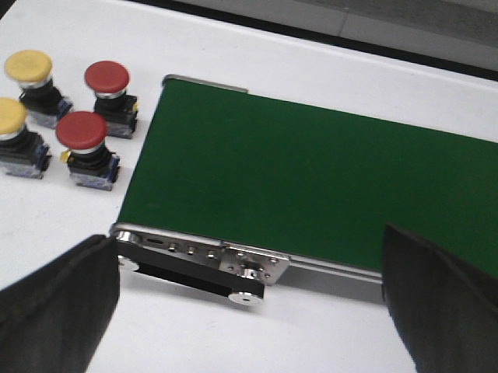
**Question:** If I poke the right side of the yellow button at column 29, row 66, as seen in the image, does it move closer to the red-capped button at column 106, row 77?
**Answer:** no

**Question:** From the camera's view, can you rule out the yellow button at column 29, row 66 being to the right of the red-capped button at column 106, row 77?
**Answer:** yes

